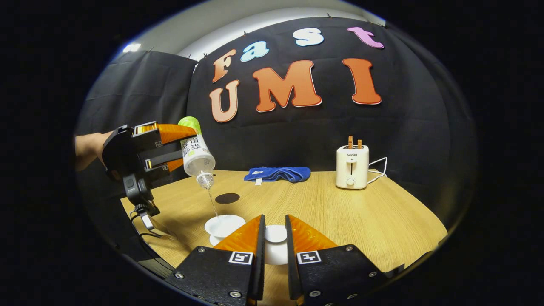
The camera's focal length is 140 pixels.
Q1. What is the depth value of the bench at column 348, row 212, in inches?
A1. The camera is 10.7 inches from the bench at column 348, row 212.

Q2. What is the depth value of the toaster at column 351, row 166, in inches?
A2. The camera is 15.2 inches from the toaster at column 351, row 166.

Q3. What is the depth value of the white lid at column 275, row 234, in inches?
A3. The camera is 4.2 inches from the white lid at column 275, row 234.

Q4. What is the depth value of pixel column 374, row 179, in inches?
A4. The camera is 16.3 inches from pixel column 374, row 179.

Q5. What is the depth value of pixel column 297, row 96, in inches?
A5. The camera is 23.6 inches from pixel column 297, row 96.

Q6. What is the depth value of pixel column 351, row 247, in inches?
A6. The camera is 2.3 inches from pixel column 351, row 247.

